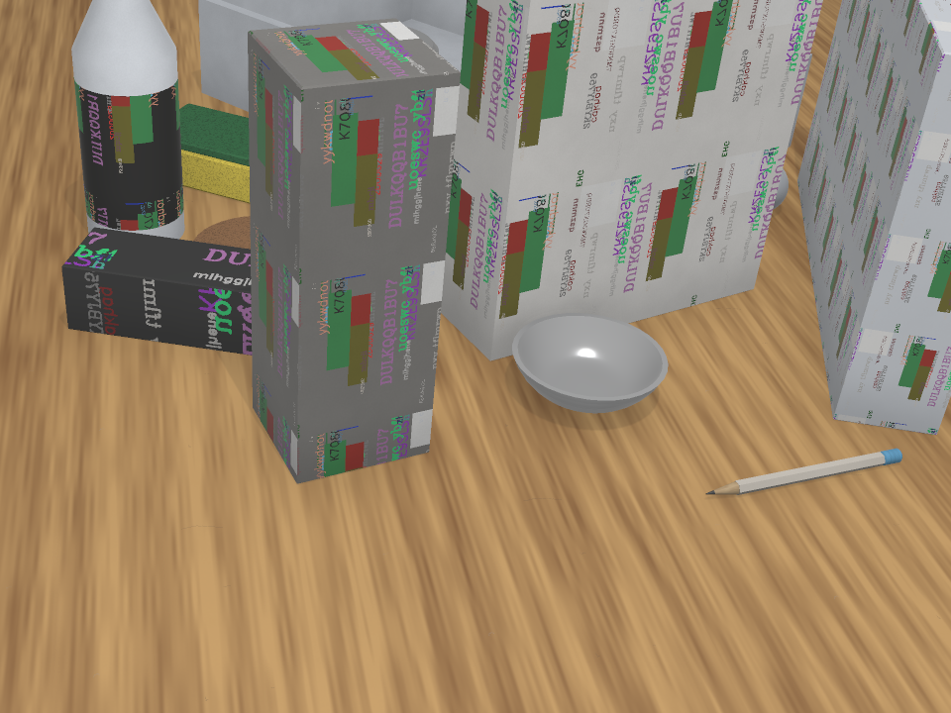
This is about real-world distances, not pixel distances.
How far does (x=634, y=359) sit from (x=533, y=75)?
17.3cm

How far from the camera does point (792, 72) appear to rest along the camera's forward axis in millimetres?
724

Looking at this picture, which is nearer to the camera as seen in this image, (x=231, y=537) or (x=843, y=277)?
(x=231, y=537)

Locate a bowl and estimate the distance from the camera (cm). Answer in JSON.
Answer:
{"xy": [588, 361], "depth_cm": 71.8}

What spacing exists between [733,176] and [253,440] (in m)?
0.32

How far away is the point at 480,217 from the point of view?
689 mm

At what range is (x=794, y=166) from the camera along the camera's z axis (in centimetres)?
97.3

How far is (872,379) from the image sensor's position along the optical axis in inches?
26.83

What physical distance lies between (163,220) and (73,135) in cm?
17.8

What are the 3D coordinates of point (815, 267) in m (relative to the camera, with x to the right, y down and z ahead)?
(0.217, -0.057, 0.820)

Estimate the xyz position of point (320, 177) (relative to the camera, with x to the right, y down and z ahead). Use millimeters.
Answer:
(-64, -74, 529)

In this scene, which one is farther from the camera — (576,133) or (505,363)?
(505,363)

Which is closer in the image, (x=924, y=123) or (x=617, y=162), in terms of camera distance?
(x=924, y=123)

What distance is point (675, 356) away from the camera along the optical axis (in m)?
0.74

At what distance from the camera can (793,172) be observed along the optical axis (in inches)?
37.94

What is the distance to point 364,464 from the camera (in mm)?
628

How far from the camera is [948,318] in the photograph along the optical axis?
2.150 ft

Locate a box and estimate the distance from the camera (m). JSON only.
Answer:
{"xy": [348, 239], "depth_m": 0.552}

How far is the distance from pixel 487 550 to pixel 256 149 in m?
0.21
